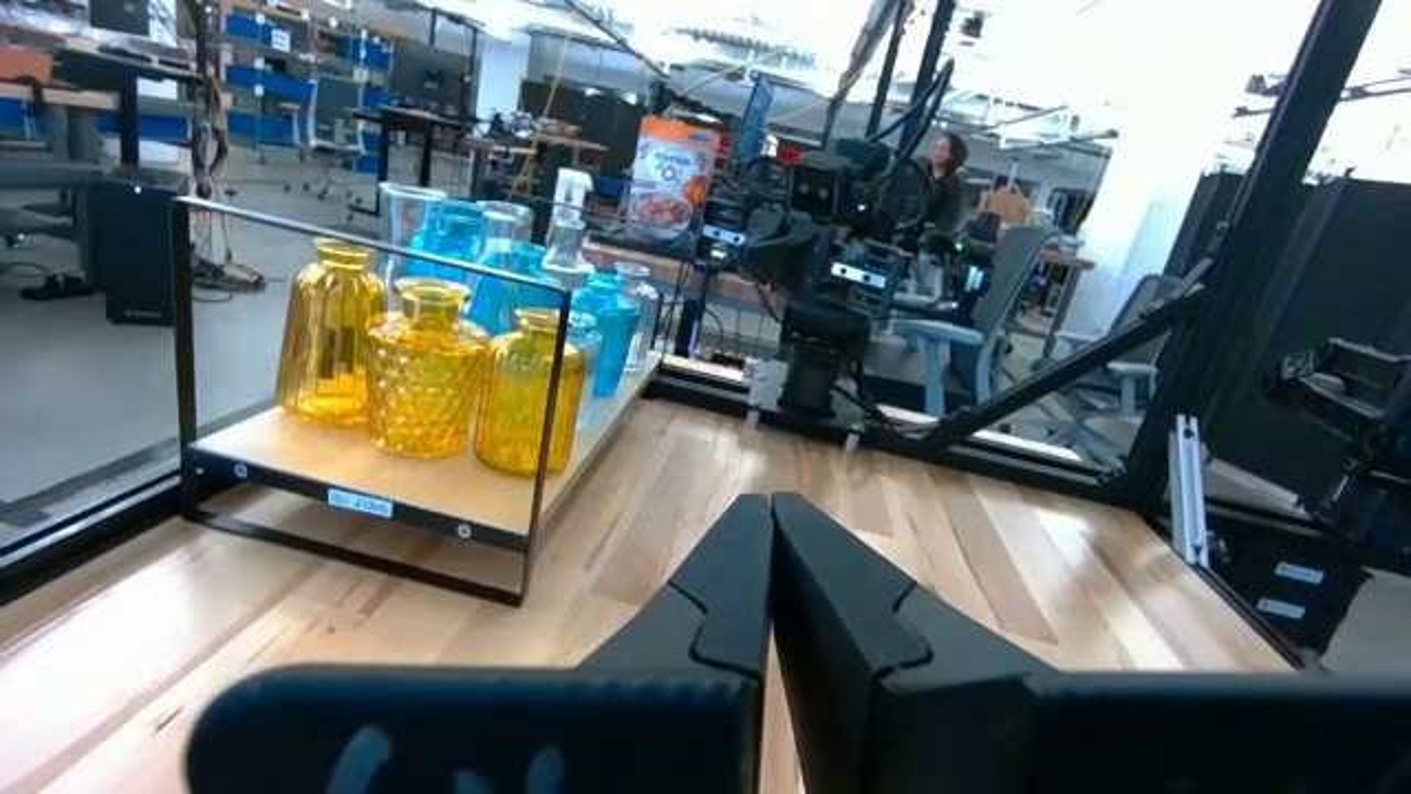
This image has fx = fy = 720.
As a diptych made by cutting this image in two, which panel shows the small amber vase at <336, 294>, right or left?
left

Switching this landscape shot to portrait by rotating it 90 degrees to the left, is the blue vase at <600, 298> below or above the small amber vase at <336, 294>?
above

